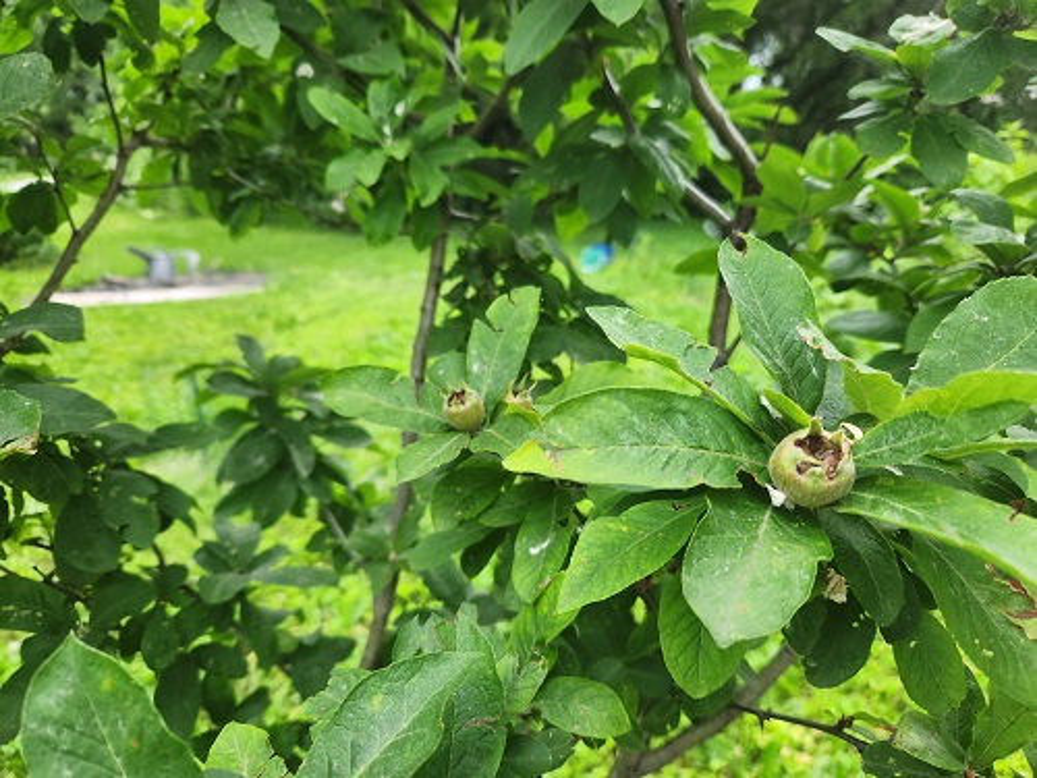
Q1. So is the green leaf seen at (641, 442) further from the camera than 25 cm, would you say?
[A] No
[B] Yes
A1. [B]

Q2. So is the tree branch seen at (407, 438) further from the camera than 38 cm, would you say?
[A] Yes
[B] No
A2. [A]

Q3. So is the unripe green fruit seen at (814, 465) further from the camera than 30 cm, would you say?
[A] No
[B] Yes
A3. [B]

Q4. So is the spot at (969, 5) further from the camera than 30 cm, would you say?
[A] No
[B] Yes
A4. [B]

